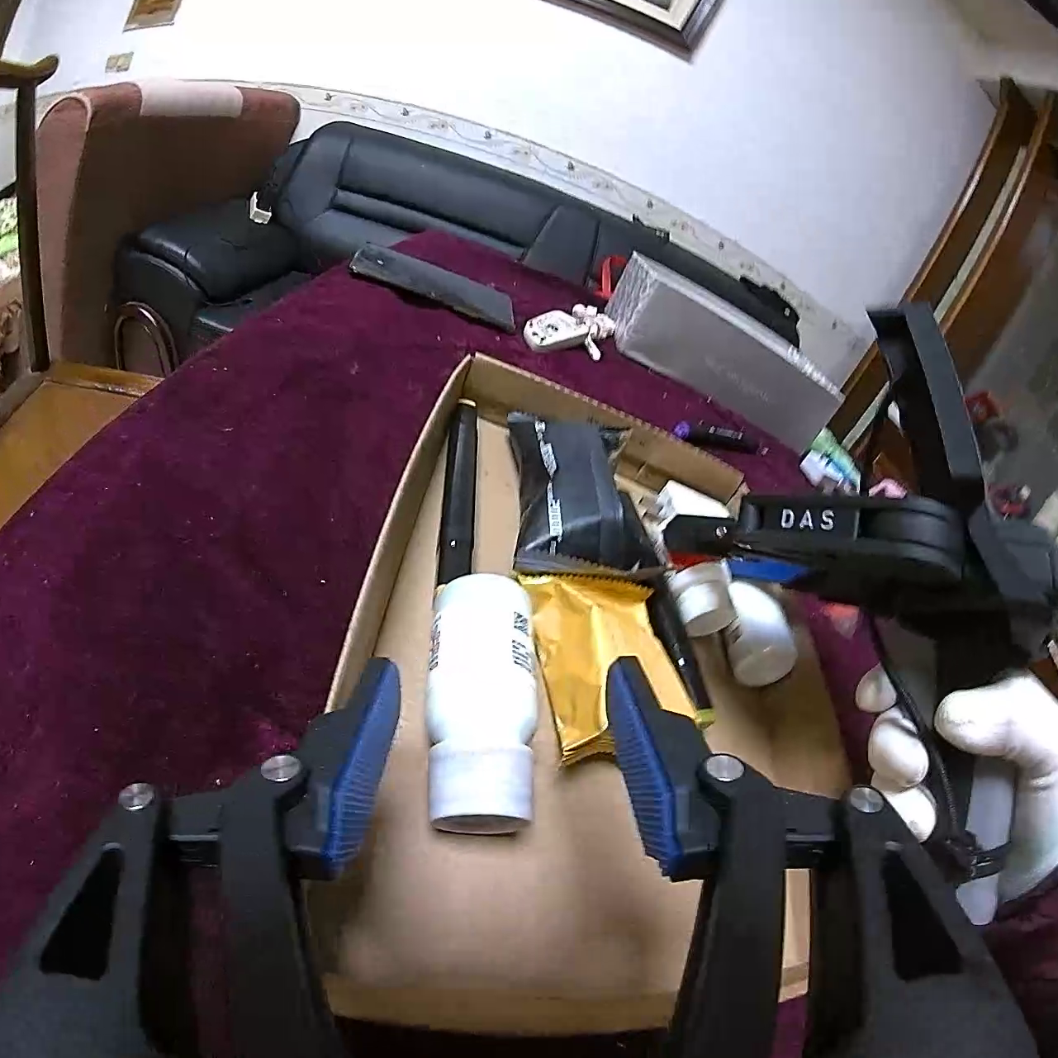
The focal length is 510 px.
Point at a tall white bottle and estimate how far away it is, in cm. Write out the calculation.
Pixel: (482, 695)
Endpoints: (425, 704), (540, 704)
Span in the image = 540 - 425 = 115 px
Physical span: about 3.2 cm
Depth = focal length * physical span / span in the image = 510 * 3.2 / 115 = 14.2 cm
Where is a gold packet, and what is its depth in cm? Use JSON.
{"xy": [595, 669], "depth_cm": 15.6}
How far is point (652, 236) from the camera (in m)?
1.327
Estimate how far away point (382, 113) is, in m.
1.177
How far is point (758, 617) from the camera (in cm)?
21.8
